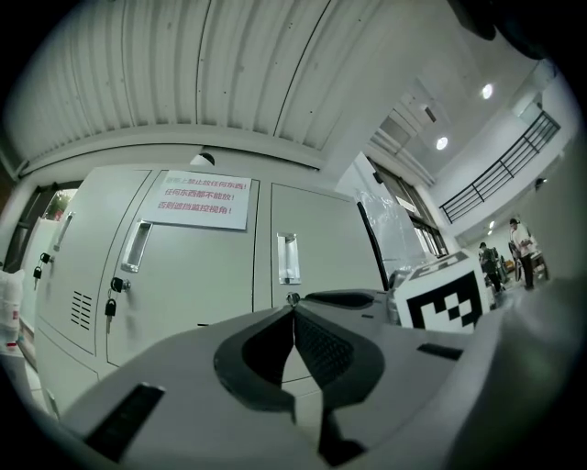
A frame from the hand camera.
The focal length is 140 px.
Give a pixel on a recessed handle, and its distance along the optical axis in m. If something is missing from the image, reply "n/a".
[287, 256], 0.273 m
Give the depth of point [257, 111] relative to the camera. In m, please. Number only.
0.945
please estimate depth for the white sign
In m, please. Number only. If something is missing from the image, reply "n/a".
0.259
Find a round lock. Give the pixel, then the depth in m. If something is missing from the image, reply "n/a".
[291, 297], 0.231 m
